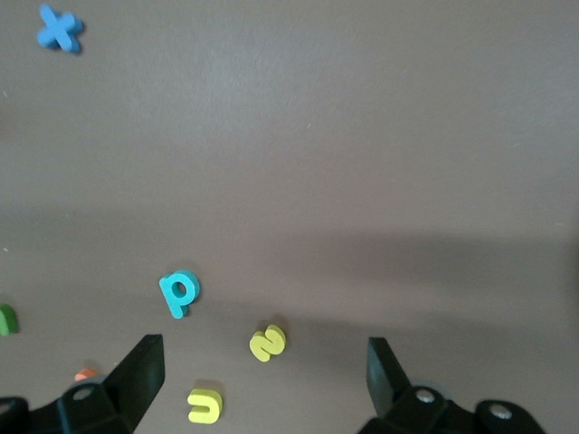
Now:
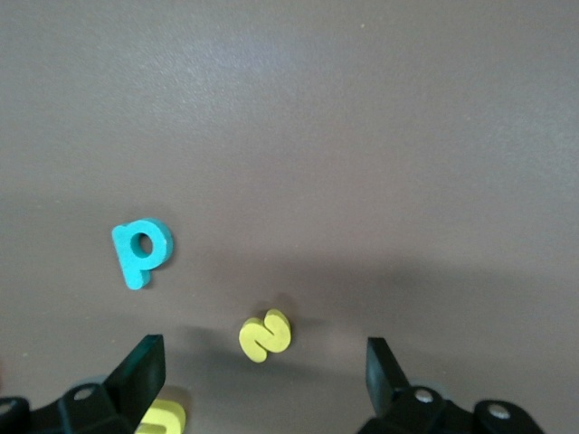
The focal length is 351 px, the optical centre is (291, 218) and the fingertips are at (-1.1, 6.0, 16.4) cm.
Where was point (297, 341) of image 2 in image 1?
[291, 345]
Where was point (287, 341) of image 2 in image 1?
[282, 346]
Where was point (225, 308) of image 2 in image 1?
[240, 326]
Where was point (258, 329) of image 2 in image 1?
[261, 340]
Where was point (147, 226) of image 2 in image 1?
[180, 277]
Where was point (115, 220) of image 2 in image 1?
[160, 273]
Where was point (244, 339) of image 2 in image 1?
[253, 347]
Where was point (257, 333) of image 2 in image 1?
[261, 342]
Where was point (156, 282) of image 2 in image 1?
[192, 312]
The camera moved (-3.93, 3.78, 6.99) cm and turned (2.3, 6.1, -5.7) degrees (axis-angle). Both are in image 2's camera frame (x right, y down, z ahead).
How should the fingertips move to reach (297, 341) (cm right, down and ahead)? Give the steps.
Same point in image 1: (291, 345)
Lens distortion: small
Corrected for the turn = (291, 345) rotated by (-2.3, -6.1, 5.7) degrees = (240, 360)
Shift in x = 240 - 297 = -57 px
Pixels from centre = 240 - 291 = -51 px
Depth = (focal length × move right - pixels from centre × move ahead) / shift = (351 × (-3.93) - (-51) × 6.99) / (-57) = (-1379.43 - (-356.49)) / (-57) = -1022.94 / (-57) = 17.9 cm
Right of the camera = (x - centre x) × depth / focal length = (297 - 291) × 17.9 / 351 = 0.3 cm
Down from the camera = (y - centre y) × depth / focal length = (341 - 218) × 17.9 / 351 = 6.3 cm
Offset = (right, down, depth) - fingertips = (0.3, 6.3, 17.9) - (-1.1, 6.0, 16.4) = (1.4, 0.3, 1.5) cm
Between the fingers? maybe
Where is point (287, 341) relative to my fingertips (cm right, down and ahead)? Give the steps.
Same point in image 1: (282, 346)
Lens distortion: small
Corrected for the turn = (282, 346) rotated by (-2.3, -6.1, 5.7) degrees = (230, 360)
Shift in x = 230 - 287 = -57 px
Pixels from centre = 230 - 291 = -61 px
Depth = (focal length × move right - pixels from centre × move ahead) / shift = (351 × (-3.93) - (-61) × 6.99) / (-57) = (-1379.43 - (-426.39)) / (-57) = -953.04 / (-57) = 16.7 cm
Right of the camera = (x - centre x) × depth / focal length = (287 - 291) × 16.7 / 351 = -0.2 cm
Down from the camera = (y - centre y) × depth / focal length = (341 - 218) × 16.7 / 351 = 5.9 cm
Offset = (right, down, depth) - fingertips = (-0.2, 5.9, 16.7) - (-1.1, 6.0, 16.4) = (0.9, -0.1, 0.3) cm
Between the fingers? yes
